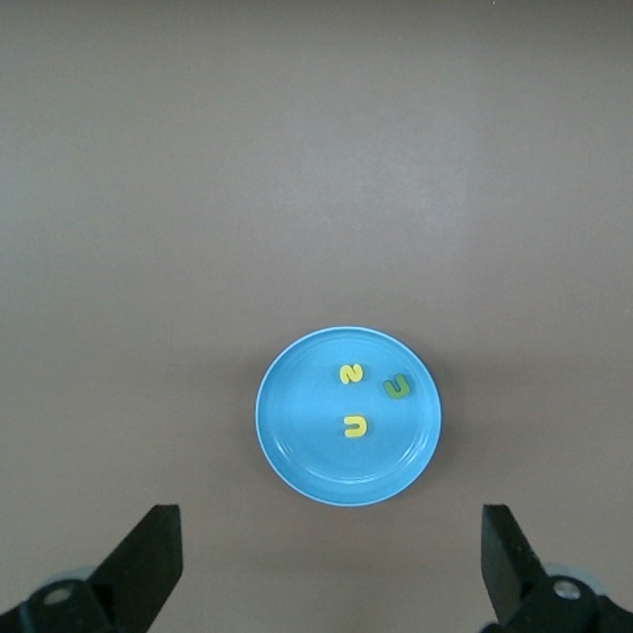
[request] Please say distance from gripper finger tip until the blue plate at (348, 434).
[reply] Approximately 40.1 cm.
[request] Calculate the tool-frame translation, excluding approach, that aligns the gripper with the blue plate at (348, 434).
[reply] 0.9 cm to the left, 9.5 cm down.
